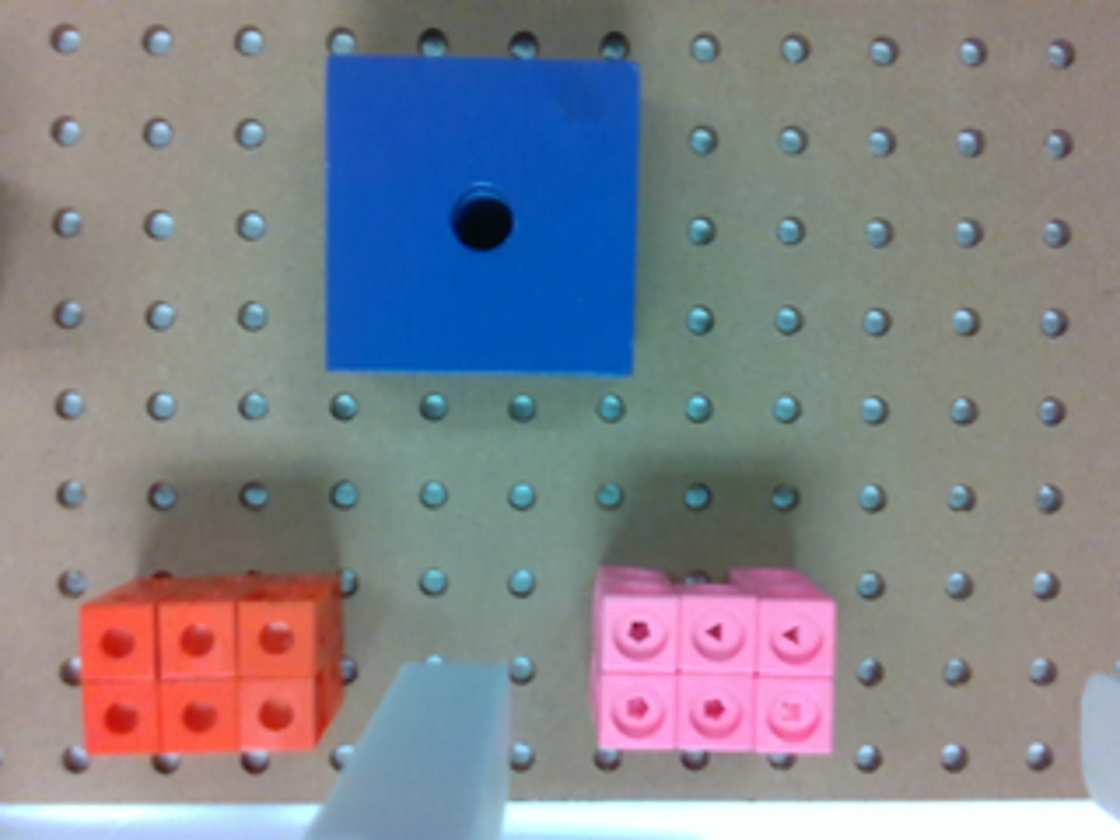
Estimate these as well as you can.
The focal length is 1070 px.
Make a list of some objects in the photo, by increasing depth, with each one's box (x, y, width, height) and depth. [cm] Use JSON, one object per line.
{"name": "orange cube block", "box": [80, 581, 88, 98], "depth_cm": 27.0}
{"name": "orange cube block", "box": [158, 578, 84, 101], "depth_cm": 27.3}
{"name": "pink cube block", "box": [732, 570, 104, 106], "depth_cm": 27.3}
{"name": "orange cube block", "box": [84, 679, 77, 77], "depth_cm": 27.4}
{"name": "orange cube block", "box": [238, 574, 105, 105], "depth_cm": 27.4}
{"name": "orange cube block", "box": [161, 679, 81, 73], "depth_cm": 27.4}
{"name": "orange cube block", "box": [238, 668, 105, 84], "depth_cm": 27.4}
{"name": "pink cube block", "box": [679, 584, 81, 92], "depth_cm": 27.4}
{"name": "pink cube block", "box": [595, 672, 84, 80], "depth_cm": 27.8}
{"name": "pink cube block", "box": [756, 676, 77, 80], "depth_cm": 27.8}
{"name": "pink cube block", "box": [592, 570, 87, 102], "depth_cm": 27.9}
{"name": "pink cube block", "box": [679, 676, 77, 76], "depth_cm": 28.0}
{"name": "blue block", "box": [326, 56, 314, 322], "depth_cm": 29.1}

